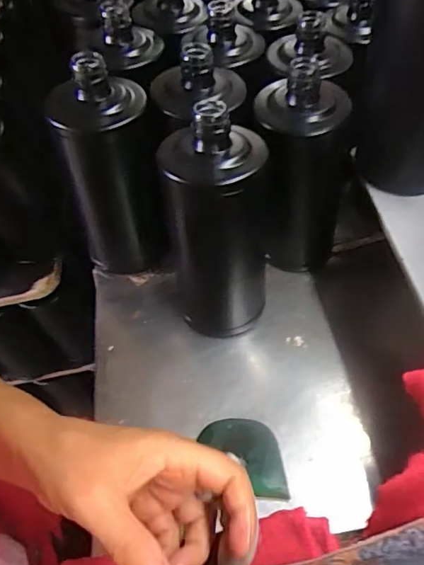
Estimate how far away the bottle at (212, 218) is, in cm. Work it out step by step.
Edge pixels: (212, 98), (212, 337)
Real span ~ 19.5 cm
Apparent span = 337 - 98 = 239 px
Focal length ~ 490 px
Depth = focal length * real span / apparent span = 490 * 19.5 / 239 = 40.0 cm
